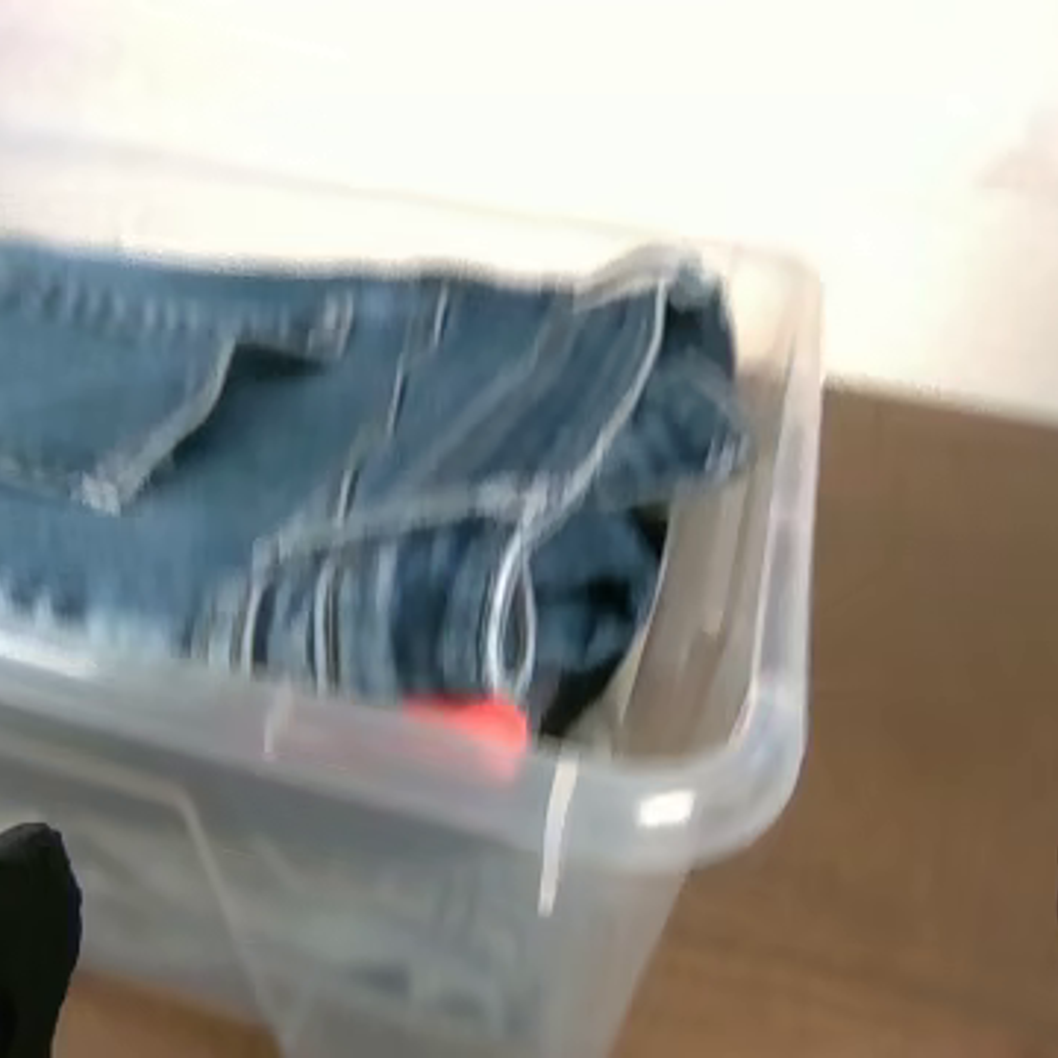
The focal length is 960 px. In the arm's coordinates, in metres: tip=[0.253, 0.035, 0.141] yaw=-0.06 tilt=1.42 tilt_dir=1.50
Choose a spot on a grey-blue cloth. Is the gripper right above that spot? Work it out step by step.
Grey-blue cloth: at (280, 471)
Going straight down, the gripper lands: below the picture
Gap right in the picture ≈ -0.059 m
Gap up in the picture ≈ 0.144 m
Picture right, in the arm's axes = (cos(yaw), sin(yaw)) = (cos(-0.06), sin(-0.06)) = (0.998, -0.060)
Picture up, in the arm's axes = (-sin(yaw), cos(yaw)) = (0.060, 0.998)
Move = gap right × picture right + gap up × picture up = -0.059 × (0.998, -0.060) + 0.144 × (0.060, 0.998) = (-0.050, 0.147) m
New position = tip + move = (0.253, 0.035) + (-0.050, 0.147) = (0.203, 0.182) m
Distance to move = √((-0.050)² + 0.147²) = 0.155 m
Lined up (within 0.02 m)? 0.155 ≥ 0.02, so no
